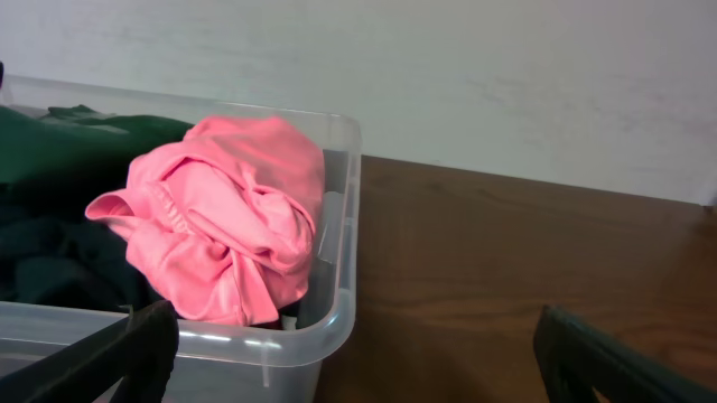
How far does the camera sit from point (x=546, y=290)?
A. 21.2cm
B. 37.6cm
B. 37.6cm

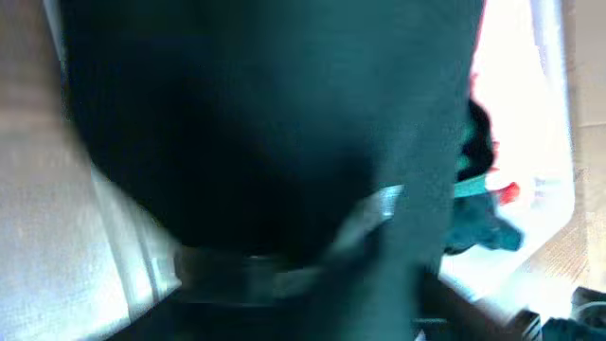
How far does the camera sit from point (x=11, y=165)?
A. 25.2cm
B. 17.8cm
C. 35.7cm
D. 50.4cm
B. 17.8cm

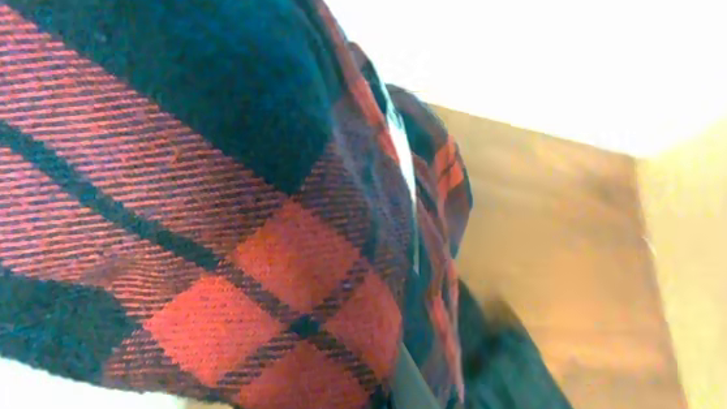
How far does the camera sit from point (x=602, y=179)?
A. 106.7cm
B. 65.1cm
B. 65.1cm

